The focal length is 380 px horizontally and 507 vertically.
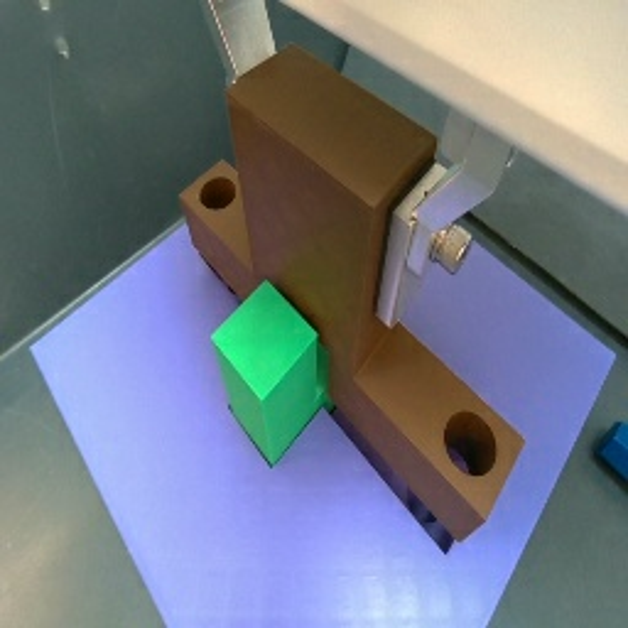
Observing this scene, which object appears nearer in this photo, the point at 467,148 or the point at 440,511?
the point at 467,148

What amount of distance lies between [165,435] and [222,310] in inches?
2.38

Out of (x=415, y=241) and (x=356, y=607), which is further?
(x=356, y=607)

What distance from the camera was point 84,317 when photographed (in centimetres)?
21.7

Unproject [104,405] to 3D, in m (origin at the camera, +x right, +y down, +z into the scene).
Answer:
(-0.103, 0.035, 0.193)

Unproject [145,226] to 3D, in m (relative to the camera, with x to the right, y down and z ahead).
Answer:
(-0.130, -0.053, 0.308)

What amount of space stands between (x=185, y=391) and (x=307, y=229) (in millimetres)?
108

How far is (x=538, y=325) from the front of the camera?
0.712ft

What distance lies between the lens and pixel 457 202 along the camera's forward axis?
10.0 cm

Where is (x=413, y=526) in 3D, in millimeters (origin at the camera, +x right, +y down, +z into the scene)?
(47, 71, 170)

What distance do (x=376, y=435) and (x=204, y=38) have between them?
0.26 metres

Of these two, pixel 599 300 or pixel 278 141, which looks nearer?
pixel 278 141

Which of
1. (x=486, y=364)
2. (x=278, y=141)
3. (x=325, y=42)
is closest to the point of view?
(x=278, y=141)

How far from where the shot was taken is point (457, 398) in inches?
6.05

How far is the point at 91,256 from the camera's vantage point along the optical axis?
286 mm

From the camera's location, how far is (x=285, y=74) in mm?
127

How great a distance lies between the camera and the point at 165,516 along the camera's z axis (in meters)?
0.17

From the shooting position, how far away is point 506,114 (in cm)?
6.6

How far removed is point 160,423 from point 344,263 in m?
0.12

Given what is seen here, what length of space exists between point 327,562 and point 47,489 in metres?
0.17

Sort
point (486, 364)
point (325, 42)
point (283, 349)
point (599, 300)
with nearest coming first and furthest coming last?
point (283, 349), point (486, 364), point (599, 300), point (325, 42)

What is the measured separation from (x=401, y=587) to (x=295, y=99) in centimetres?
14.9

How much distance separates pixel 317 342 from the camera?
166mm
